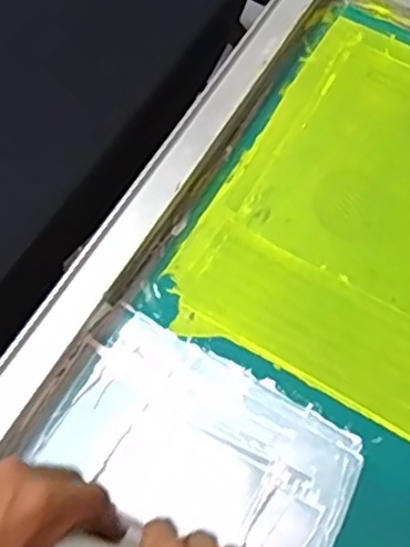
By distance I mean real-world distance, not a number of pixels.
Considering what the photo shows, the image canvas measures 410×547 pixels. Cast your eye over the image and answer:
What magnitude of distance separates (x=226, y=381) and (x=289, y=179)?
0.604 feet

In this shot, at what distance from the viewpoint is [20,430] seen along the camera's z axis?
0.510 m

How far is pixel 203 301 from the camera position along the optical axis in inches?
22.09

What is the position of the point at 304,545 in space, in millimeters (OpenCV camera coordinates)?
(67, 181, 495)

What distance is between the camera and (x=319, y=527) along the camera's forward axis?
0.499 meters

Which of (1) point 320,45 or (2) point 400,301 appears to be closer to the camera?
(2) point 400,301

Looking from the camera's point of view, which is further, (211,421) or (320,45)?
(320,45)

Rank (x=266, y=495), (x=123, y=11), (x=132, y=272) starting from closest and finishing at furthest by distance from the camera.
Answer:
(x=266, y=495) → (x=132, y=272) → (x=123, y=11)

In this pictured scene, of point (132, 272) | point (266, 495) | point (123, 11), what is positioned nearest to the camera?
point (266, 495)

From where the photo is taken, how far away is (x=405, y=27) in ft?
2.246

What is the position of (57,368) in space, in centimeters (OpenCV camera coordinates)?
(-10.5, 6.7, 52.6)

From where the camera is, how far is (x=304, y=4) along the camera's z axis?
663mm

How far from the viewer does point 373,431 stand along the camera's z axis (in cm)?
52.7

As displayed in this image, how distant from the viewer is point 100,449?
1.684 ft

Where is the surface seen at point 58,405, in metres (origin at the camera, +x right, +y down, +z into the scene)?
(-0.104, 0.093, 0.524)

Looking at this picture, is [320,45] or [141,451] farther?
[320,45]

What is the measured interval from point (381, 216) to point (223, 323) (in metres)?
0.166

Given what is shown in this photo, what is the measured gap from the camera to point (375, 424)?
0.528 metres

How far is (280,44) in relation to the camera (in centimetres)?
64.0

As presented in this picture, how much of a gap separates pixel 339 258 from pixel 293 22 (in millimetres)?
237

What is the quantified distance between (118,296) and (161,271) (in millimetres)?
38

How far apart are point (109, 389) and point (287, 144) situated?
0.260m

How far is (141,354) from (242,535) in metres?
0.143
